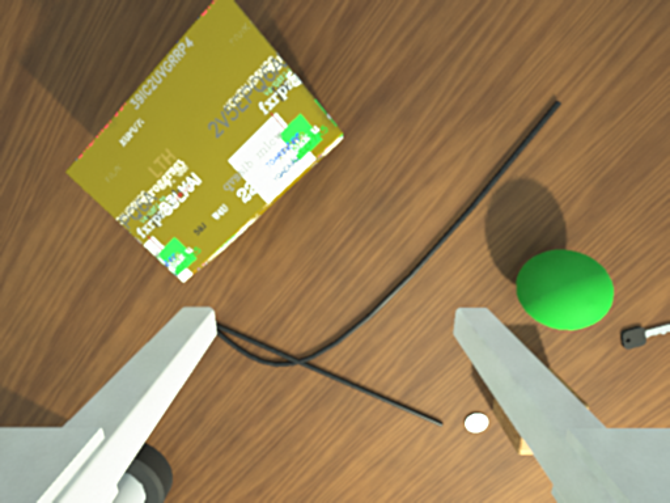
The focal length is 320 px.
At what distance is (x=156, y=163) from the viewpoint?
0.18 metres

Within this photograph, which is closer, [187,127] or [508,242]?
[187,127]

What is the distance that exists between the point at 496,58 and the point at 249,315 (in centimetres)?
26.3

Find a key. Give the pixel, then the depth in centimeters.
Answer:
(640, 335), 26.7 centimeters

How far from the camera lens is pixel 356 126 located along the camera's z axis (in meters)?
0.23

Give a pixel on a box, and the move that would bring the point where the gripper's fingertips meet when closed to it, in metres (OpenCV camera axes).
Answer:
[206, 142], offset (-0.072, -0.090, 0.045)

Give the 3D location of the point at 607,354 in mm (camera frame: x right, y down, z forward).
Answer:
(235, 88, 276)

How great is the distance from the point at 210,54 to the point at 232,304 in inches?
7.06

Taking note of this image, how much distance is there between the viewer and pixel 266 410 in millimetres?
297

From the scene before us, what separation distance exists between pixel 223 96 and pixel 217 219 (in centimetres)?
6.8

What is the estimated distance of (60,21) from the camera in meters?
0.21

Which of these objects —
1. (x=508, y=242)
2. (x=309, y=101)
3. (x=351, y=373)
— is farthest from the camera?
(x=351, y=373)

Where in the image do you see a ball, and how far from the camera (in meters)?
[564,290], 0.206 meters

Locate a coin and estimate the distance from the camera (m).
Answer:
[476, 422], 0.295 m

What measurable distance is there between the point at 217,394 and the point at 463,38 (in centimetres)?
34.3

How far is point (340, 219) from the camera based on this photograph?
0.809ft

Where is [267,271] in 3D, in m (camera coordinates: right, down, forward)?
(-0.055, 0.016, 0.259)

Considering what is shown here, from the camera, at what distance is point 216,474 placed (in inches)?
12.55

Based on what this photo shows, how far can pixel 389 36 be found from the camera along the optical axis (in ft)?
0.70

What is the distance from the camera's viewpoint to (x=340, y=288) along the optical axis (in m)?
0.26

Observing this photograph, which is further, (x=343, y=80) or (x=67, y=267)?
(x=67, y=267)
